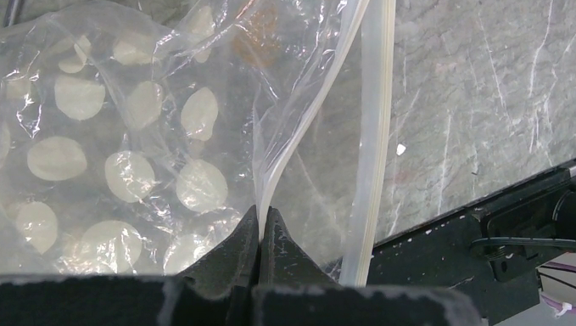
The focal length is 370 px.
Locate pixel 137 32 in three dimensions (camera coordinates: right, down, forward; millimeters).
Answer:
(-107, -93, 261)

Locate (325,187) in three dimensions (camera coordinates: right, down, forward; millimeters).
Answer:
(31, 21, 311)

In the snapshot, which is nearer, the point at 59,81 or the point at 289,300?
the point at 289,300

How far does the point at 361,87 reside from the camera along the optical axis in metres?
0.310

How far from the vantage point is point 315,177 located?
0.308 m

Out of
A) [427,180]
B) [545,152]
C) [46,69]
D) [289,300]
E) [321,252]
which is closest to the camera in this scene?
[289,300]

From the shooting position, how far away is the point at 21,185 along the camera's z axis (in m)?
0.252

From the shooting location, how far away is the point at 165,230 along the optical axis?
0.927ft

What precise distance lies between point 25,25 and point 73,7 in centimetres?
3.3

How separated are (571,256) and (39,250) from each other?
1.637 ft

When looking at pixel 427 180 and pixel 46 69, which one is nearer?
pixel 46 69

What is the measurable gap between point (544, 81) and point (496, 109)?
63 mm

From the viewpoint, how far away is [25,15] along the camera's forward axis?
24.3 cm

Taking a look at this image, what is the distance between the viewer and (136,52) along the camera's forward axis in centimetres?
26.0

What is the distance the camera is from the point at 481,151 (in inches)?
13.80

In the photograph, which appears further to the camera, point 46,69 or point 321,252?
point 321,252

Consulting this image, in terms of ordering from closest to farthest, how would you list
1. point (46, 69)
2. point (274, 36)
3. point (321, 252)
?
1. point (46, 69)
2. point (274, 36)
3. point (321, 252)

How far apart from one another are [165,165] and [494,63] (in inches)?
12.19

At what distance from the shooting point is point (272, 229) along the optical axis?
11.3cm

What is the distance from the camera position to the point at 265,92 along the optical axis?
0.973 ft

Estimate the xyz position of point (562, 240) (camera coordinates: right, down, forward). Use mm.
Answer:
(264, 75, 351)

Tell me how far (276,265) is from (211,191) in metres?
0.207

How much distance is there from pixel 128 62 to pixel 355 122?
7.23 inches
